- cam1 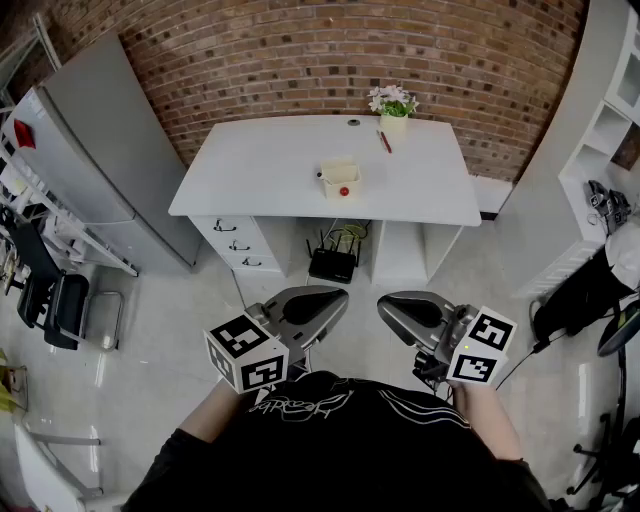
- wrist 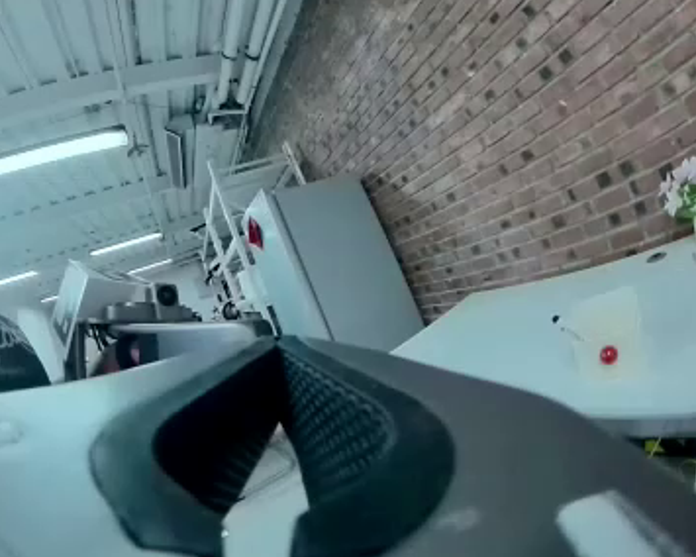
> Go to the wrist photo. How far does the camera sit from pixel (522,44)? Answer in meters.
0.69
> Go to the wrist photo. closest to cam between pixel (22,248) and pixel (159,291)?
pixel (159,291)
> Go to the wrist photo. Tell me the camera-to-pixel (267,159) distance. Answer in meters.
2.02
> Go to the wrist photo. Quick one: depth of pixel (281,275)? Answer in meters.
1.40
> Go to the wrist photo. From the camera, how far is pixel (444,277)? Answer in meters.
1.42
